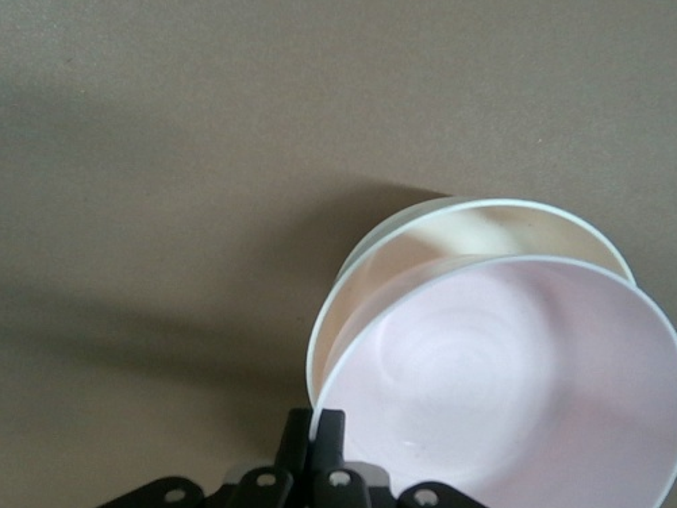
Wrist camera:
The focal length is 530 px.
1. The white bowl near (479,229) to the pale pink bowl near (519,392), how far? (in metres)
Straight-line distance, the white bowl near (479,229) to the pale pink bowl near (519,392): 0.066 metres.
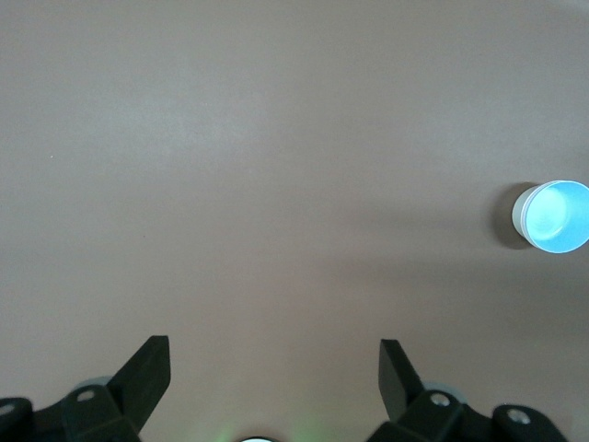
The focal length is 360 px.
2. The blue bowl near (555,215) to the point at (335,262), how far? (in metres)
Straight-line distance, the blue bowl near (555,215) to the point at (335,262): 0.390 metres.
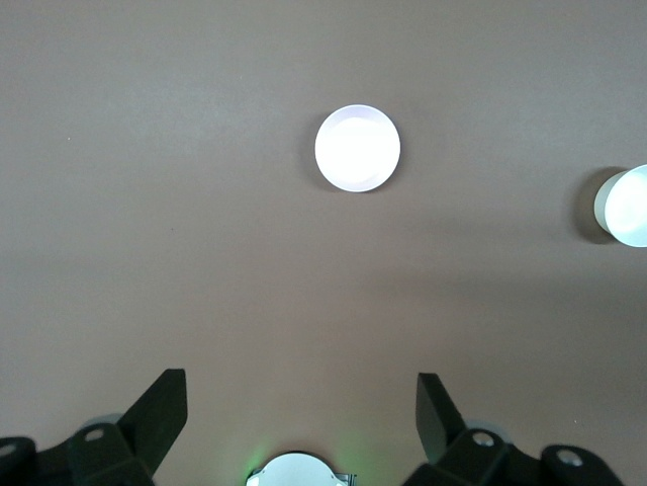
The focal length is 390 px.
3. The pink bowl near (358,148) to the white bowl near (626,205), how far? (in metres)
Straight-line distance, the pink bowl near (358,148) to the white bowl near (626,205): 0.407 metres.
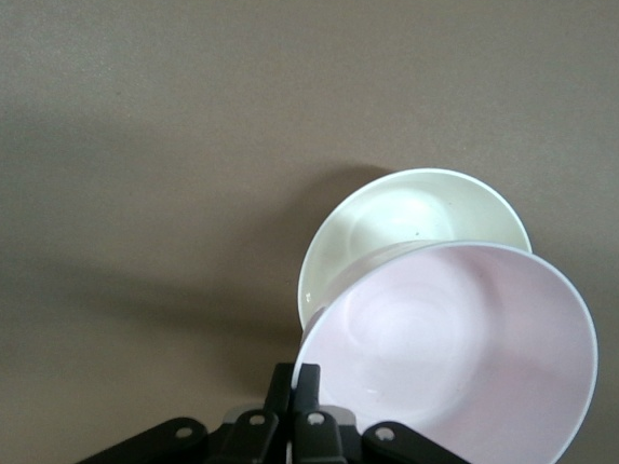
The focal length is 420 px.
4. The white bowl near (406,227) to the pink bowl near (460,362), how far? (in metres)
Straight-line distance, the white bowl near (406,227) to the pink bowl near (460,362): 0.072 metres.
